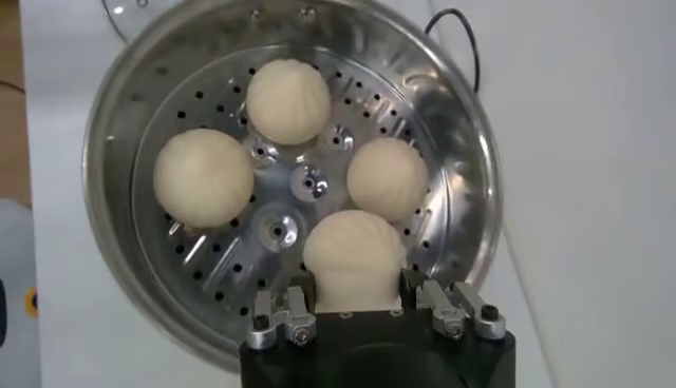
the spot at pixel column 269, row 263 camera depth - 29.3 centimeters
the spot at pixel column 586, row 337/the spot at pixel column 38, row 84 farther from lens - the spot at pixel column 586, row 337
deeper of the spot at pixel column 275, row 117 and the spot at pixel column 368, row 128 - the spot at pixel column 368, row 128
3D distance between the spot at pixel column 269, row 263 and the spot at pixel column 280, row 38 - 20.6 centimeters
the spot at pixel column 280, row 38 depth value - 32.3 centimeters
